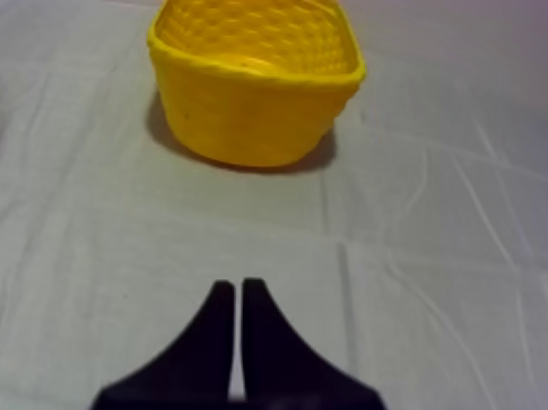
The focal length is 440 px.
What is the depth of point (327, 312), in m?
0.309
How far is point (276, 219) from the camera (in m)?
0.356
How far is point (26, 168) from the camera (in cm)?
33.3
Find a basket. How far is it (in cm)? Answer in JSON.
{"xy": [252, 78], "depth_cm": 29.9}
